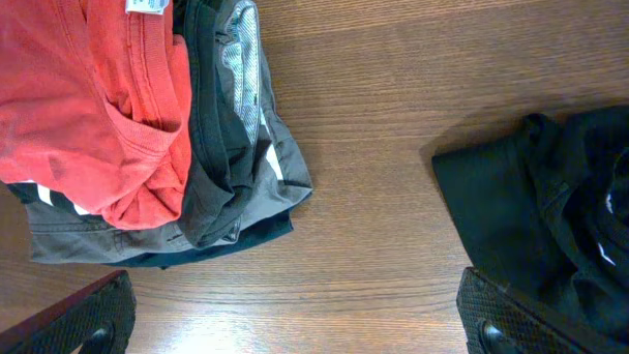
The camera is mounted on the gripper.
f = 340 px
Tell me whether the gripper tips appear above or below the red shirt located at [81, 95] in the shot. below
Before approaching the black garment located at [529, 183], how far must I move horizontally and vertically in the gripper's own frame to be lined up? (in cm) 19.8 centimeters to the right, 6.5 centimeters down
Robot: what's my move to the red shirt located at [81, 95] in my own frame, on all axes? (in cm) 16.4 centimeters to the left, 1.1 centimeters up, 17.8 centimeters forward
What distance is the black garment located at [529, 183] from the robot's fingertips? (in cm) 27.6 centimeters
